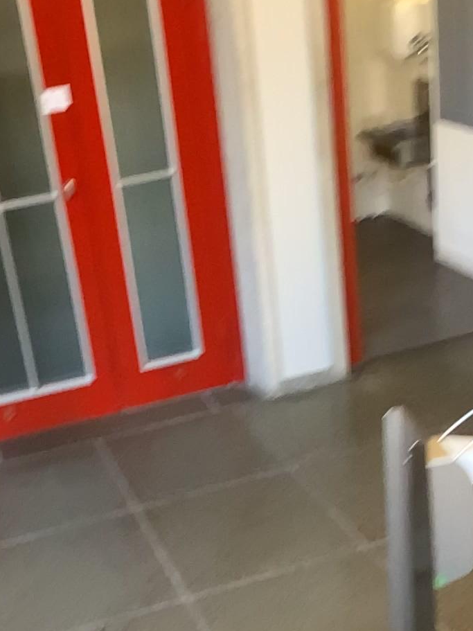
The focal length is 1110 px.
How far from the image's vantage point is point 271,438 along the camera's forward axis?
4798 mm

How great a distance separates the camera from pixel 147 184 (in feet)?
16.3

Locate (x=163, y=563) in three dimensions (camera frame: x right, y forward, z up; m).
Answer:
(-0.26, 3.93, -0.89)

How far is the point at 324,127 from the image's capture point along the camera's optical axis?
4.91m

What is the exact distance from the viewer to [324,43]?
15.8ft

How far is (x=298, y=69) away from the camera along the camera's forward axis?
477cm

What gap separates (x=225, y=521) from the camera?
13.7ft

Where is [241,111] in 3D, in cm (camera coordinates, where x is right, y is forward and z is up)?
(2, 478, 86)

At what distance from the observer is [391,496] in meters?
1.94

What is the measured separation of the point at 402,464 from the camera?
6.29ft

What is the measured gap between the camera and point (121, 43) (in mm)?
4728
